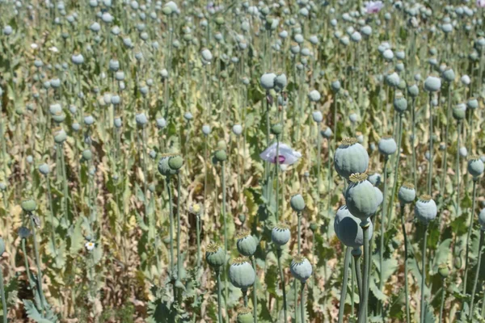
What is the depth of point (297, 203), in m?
2.426
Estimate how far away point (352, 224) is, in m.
1.870
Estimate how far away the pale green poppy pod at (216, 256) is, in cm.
218.2
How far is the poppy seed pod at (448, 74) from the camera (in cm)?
301.3
